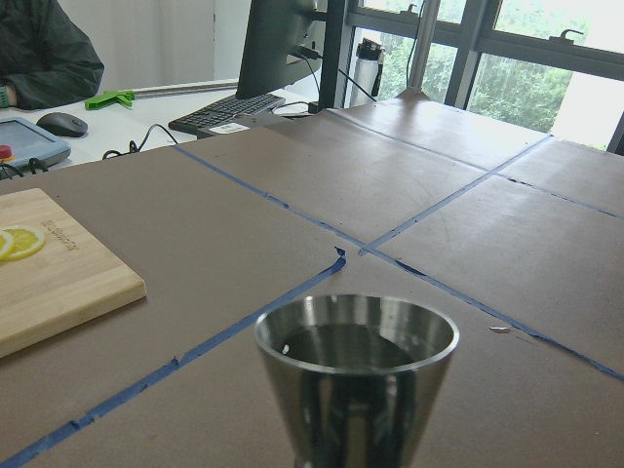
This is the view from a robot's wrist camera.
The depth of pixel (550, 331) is 44 cm.
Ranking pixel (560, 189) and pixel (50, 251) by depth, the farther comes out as pixel (560, 189).
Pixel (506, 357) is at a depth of 41 cm.
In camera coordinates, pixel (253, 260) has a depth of 49 cm.
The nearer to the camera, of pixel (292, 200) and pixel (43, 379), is pixel (43, 379).
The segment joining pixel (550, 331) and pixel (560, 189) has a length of 43 cm.
